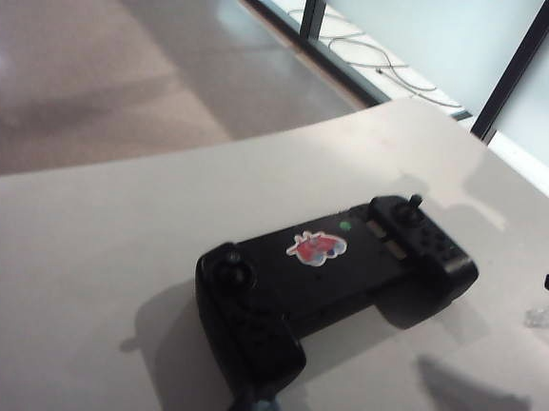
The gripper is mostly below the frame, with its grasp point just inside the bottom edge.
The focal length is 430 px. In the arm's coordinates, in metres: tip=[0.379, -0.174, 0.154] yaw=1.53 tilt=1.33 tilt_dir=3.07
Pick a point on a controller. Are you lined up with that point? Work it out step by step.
Controller: pixel (327, 276)
Where the gripper would land, going straight down: below the picture
Gap right in the picture ≈ 0.051 m
Gap up in the picture ≈ 0.173 m
Picture right, in the arm's axes = (cos(yaw), sin(yaw)) = (cos(1.53), sin(1.53)) = (0.041, 0.999)
Picture up, in the arm's axes = (-sin(yaw), cos(yaw)) = (-0.999, 0.041)
Move = gap right · picture right + gap up · picture up = 0.051 · (0.041, 0.999) + 0.173 · (-0.999, 0.041) = (-0.171, 0.058) m
Target = tip + move = (0.379, -0.174) + (-0.171, 0.058) = (0.208, -0.116) m
Length of the move = √((-0.171)² + 0.058²) = 0.181 m
Lined up (within 0.02 m)? 0.181 ≥ 0.02, so no
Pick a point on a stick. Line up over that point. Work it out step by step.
Stick: pixel (235, 272)
Where the gripper would land, going straight down: below the picture
Gap right in the picture ≈ -0.017 m
Gap up in the picture ≈ 0.153 m
Picture right, in the arm's axes = (cos(yaw), sin(yaw)) = (cos(1.53), sin(1.53)) = (0.041, 0.999)
Picture up, in the arm's axes = (-sin(yaw), cos(yaw)) = (-0.999, 0.041)
Move = gap right · picture right + gap up · picture up = -0.017 · (0.041, 0.999) + 0.153 · (-0.999, 0.041) = (-0.154, -0.011) m
Target = tip + move = (0.379, -0.174) + (-0.154, -0.011) = (0.225, -0.185) m
Length of the move = √((-0.154)² + (-0.011)²) = 0.154 m
Already lined up (within 0.02 m)? 0.154 ≥ 0.02, so no
